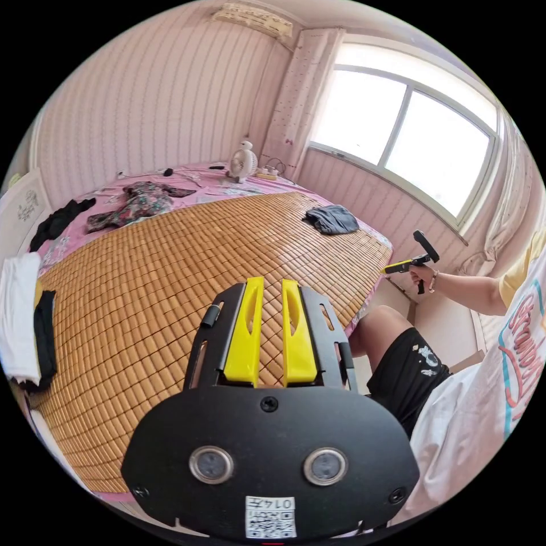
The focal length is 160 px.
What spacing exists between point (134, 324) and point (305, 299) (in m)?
0.46

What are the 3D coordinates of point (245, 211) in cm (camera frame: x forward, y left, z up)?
(83.8, 14.9, 33.6)

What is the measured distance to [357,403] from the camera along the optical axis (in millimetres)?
42

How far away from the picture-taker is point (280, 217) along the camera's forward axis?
870 mm

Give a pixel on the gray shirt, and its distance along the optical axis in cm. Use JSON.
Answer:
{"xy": [332, 219], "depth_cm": 91.3}

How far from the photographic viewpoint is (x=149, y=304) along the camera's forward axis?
368 millimetres

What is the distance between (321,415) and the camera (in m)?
0.04

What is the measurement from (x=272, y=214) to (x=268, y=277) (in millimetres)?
495

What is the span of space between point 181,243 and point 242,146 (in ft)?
3.36

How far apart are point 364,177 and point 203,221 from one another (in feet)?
5.68

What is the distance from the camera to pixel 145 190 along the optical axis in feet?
2.24

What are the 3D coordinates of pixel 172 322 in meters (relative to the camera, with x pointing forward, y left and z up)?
(0.354, 0.258, -0.125)

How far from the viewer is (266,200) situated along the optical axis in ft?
3.32

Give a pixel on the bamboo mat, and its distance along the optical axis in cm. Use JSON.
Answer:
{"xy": [170, 272], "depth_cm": 46.2}

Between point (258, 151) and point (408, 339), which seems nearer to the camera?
point (408, 339)

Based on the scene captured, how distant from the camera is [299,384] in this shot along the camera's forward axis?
59mm

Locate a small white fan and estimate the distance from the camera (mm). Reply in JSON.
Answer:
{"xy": [243, 161], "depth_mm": 1106}

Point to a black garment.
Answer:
[59, 221]

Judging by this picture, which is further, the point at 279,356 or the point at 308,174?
the point at 308,174

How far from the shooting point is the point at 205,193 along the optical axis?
93.6 cm

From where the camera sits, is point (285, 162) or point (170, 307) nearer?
point (170, 307)

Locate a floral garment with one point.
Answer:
[136, 205]
